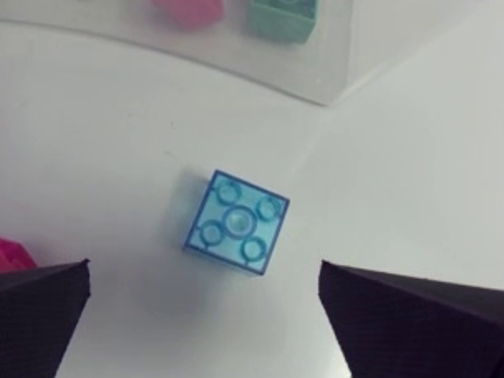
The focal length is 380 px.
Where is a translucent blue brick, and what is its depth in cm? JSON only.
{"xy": [236, 226], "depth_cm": 13.8}
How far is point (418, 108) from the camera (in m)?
0.183
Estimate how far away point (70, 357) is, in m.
0.135
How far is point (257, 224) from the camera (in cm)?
13.9
